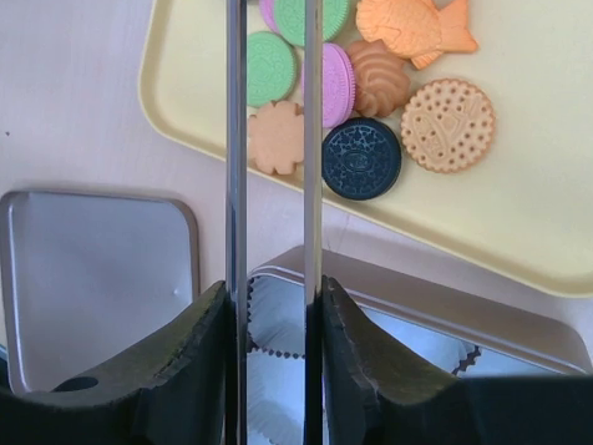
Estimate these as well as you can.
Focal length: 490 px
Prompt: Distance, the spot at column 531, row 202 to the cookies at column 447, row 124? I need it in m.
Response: 0.060 m or so.

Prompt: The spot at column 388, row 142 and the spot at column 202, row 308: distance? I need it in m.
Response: Straight line: 0.180 m.

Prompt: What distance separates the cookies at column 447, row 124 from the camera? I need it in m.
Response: Depth: 0.258 m.

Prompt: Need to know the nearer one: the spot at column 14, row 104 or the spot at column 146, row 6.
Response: It's the spot at column 146, row 6.

